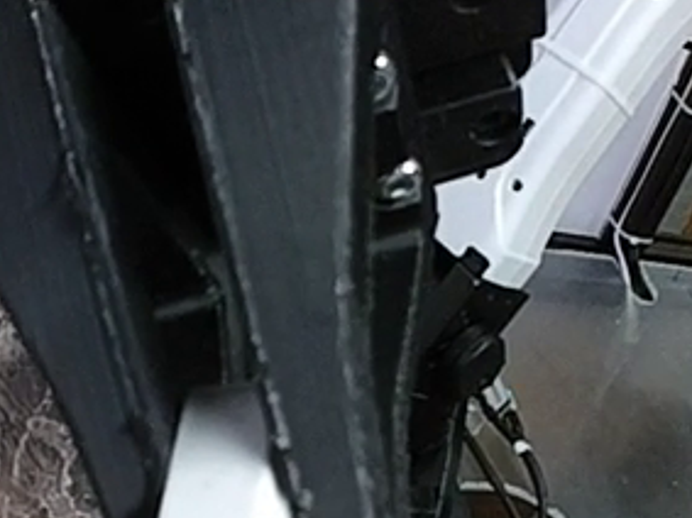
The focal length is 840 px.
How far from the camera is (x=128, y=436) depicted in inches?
2.87

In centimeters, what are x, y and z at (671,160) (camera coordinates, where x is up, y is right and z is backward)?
(8.1, 26.6, -64.9)

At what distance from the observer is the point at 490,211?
37.2 cm

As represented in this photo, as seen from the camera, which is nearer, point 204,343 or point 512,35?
point 204,343

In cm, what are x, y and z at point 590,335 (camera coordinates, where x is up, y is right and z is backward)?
(-5.7, 18.3, -60.8)

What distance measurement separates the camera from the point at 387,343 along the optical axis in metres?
0.11

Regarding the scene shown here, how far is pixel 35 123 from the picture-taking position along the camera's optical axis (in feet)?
0.26

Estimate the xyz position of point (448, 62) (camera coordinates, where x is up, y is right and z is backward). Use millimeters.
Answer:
(29, 15, -122)

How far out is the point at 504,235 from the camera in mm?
369

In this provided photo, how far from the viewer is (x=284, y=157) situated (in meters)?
0.07

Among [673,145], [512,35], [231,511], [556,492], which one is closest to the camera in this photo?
[231,511]

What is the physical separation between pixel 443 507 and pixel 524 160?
0.657 ft

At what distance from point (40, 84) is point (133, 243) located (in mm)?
19

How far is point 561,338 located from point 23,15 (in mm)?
559

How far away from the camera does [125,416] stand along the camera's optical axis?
0.240ft

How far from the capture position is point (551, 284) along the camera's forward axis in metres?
0.65

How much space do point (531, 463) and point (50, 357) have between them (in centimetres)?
43.6

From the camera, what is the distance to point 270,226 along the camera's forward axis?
0.241 ft

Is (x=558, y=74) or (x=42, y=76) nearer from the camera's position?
(x=42, y=76)

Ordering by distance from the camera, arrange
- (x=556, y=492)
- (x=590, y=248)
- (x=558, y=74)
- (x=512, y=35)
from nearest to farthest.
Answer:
(x=512, y=35) < (x=558, y=74) < (x=556, y=492) < (x=590, y=248)

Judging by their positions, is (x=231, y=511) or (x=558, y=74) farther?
(x=558, y=74)

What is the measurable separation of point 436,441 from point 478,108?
35.0 centimetres
